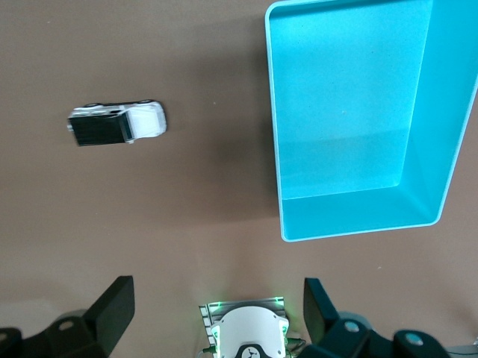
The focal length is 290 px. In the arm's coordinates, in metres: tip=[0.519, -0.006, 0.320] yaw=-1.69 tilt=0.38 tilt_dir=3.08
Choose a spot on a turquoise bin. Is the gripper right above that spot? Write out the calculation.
Turquoise bin: at (372, 78)
Where the gripper would land: (226, 120)
Gap right in the picture ≈ 0.216 m
Gap up in the picture ≈ 0.061 m
Picture right, in the arm's axes = (cos(yaw), sin(yaw)) = (cos(-1.69), sin(-1.69)) = (-0.119, -0.993)
Picture up, in the arm's axes = (-sin(yaw), cos(yaw)) = (0.993, -0.119)
Move = gap right · picture right + gap up · picture up = 0.216 · (-0.119, -0.993) + 0.061 · (0.993, -0.119) = (0.035, -0.222) m
New position = tip + move = (0.519, -0.006) + (0.035, -0.222) = (0.554, -0.228) m
Distance to move = √(0.035² + (-0.222)²) = 0.225 m
Lined up (within 0.02 m)? 0.225 ≥ 0.02, so no
